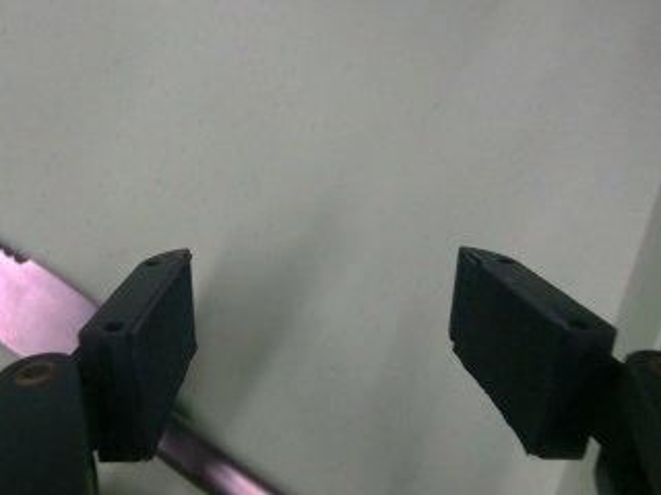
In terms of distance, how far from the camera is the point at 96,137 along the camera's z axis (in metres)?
0.134

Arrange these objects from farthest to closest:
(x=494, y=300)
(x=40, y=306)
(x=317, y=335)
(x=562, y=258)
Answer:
(x=562, y=258) > (x=317, y=335) > (x=40, y=306) > (x=494, y=300)

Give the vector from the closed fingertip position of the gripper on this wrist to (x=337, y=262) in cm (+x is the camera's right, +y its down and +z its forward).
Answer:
(0.3, -0.2, 3.9)

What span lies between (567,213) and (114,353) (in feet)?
0.567

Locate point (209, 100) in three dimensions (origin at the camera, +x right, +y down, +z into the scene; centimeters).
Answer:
(-4.1, -5.0, 14.8)

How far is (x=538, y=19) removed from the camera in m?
0.194

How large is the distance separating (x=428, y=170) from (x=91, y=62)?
12.1 centimetres

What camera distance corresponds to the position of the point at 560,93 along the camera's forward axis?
0.627ft

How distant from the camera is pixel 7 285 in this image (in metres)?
0.119

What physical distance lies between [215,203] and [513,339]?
97mm

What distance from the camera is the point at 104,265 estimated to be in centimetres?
12.9

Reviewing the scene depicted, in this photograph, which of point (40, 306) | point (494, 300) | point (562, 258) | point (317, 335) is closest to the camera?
point (494, 300)

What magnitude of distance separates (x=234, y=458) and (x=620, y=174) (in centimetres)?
18.4

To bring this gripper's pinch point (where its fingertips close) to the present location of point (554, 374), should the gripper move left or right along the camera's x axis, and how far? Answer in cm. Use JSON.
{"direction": "right", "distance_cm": 3.6}

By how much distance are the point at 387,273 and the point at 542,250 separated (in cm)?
6.3

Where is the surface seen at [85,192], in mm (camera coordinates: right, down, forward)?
(-75, -17, 130)

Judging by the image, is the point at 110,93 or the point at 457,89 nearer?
the point at 110,93

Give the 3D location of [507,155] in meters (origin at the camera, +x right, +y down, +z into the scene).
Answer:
(0.067, -0.035, 0.179)

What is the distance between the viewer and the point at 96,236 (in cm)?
12.9

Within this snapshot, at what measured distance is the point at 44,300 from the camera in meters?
0.122

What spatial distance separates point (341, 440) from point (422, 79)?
0.437 feet

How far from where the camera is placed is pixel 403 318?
155 mm

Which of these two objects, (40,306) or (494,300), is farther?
(40,306)

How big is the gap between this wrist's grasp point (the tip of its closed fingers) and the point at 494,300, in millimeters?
41

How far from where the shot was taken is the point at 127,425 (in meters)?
0.066

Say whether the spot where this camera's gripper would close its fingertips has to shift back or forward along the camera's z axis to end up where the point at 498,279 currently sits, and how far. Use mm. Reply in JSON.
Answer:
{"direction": "back", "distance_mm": 25}

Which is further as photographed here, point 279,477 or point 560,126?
point 560,126
